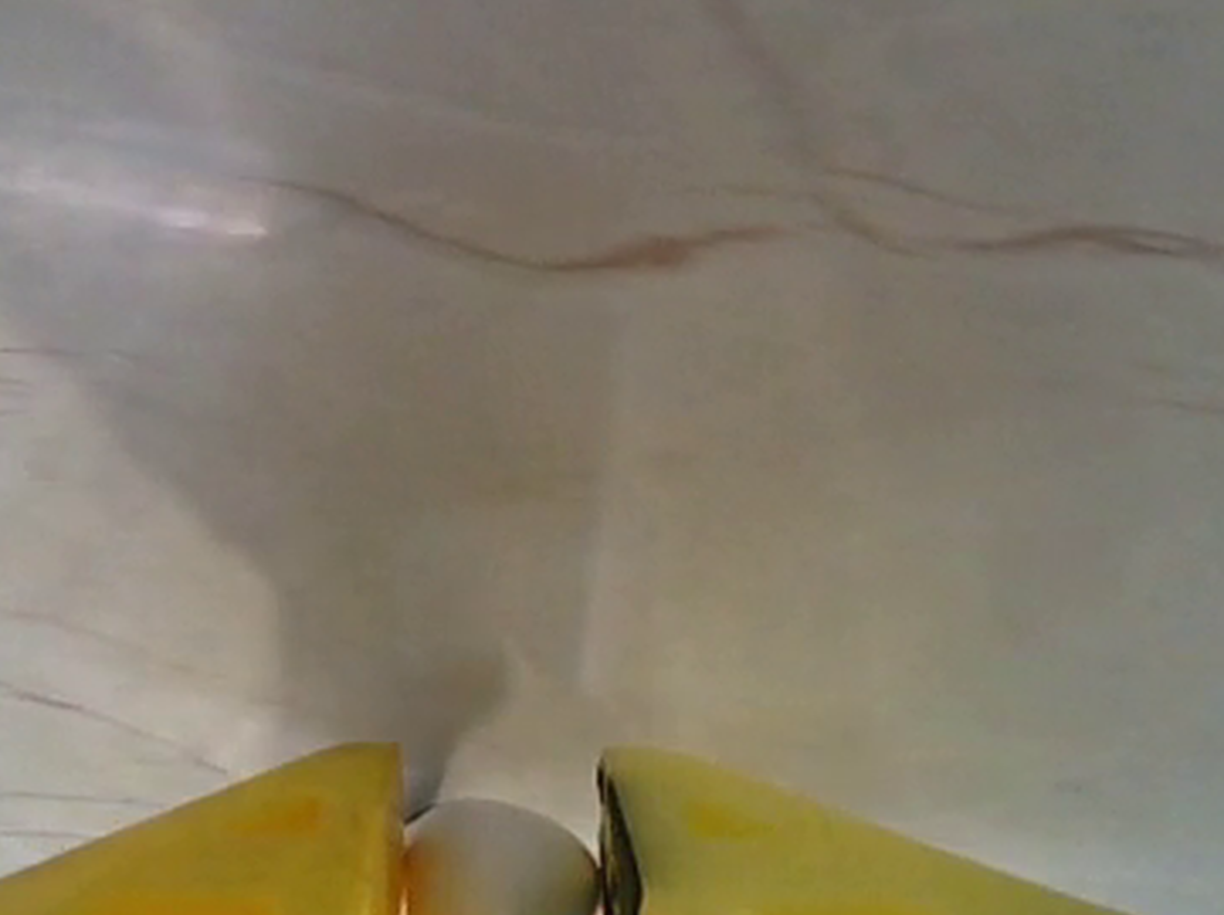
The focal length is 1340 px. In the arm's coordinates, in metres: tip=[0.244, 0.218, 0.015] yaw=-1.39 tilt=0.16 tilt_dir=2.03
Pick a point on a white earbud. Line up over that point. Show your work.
White earbud: pixel (500, 913)
Going straight down, the gripper lands at: (503, 815)
Gap right in the picture ≈ 0.001 m
Gap up in the picture ≈ -0.001 m
Picture right, in the arm's axes = (cos(yaw), sin(yaw)) = (cos(-1.39), sin(-1.39)) = (0.180, -0.984)
Picture up, in the arm's axes = (-sin(yaw), cos(yaw)) = (0.984, 0.180)
Move = gap right · picture right + gap up · picture up = 0.001 · (0.180, -0.984) + (-0.001) · (0.984, 0.180) = (-0.001, -0.001) m
Target = tip + move = (0.244, 0.218) + (-0.001, -0.001) = (0.243, 0.217) m
Distance to move = √((-0.001)² + (-0.001)²) = 0.001 m
Lined up before moving (within 0.02 m)? 0.001 < 0.02, so yes
